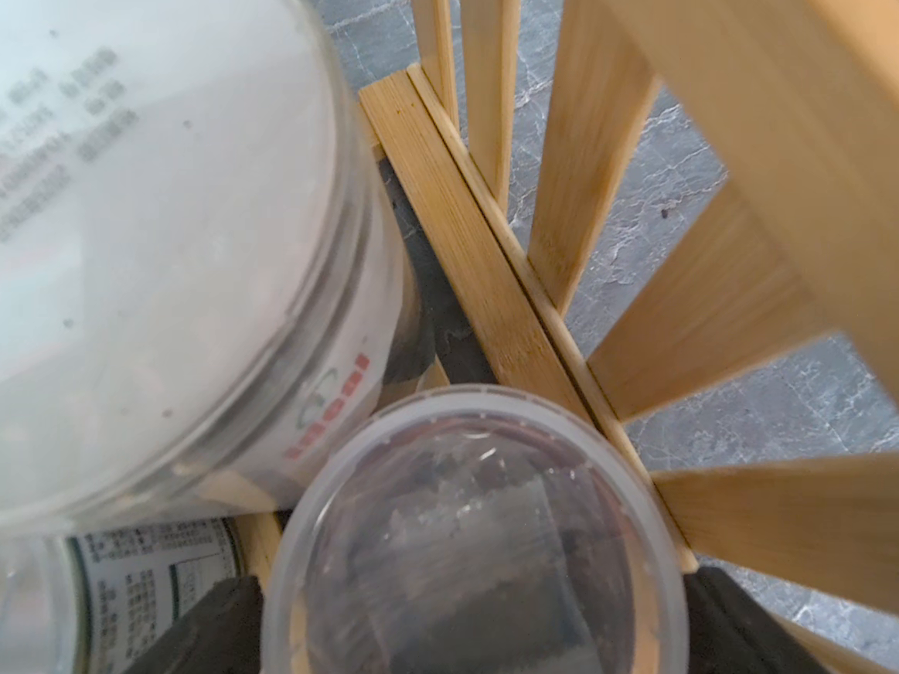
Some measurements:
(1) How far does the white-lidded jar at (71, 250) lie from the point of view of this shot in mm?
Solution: ~68 millimeters
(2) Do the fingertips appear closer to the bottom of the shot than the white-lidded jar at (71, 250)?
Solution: yes
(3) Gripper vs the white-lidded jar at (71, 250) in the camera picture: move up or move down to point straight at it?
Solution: up
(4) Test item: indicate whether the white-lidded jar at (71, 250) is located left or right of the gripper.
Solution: left
